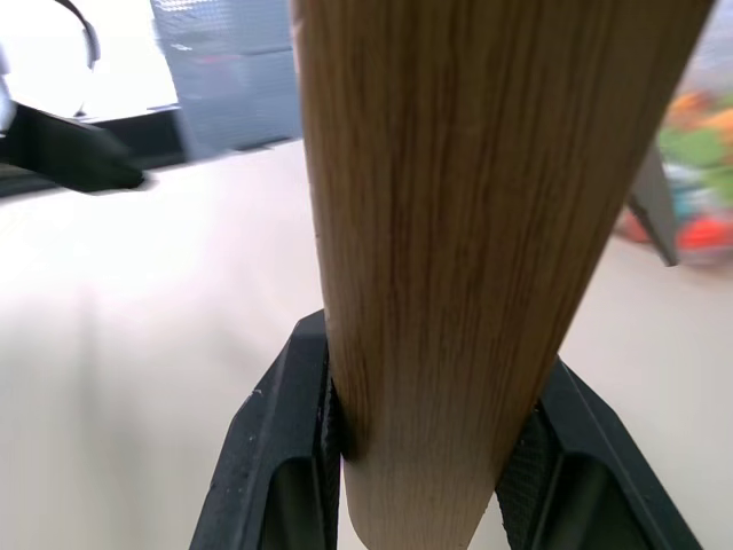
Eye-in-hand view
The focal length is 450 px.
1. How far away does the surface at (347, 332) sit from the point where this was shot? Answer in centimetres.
5.7 centimetres
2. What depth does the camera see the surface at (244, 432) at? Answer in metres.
0.060 metres
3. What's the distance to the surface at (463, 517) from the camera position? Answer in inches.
3.3 inches
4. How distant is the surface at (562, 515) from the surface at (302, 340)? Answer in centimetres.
4.4 centimetres
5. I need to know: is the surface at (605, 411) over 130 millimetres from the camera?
no
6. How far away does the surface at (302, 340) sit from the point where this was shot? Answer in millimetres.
72 millimetres
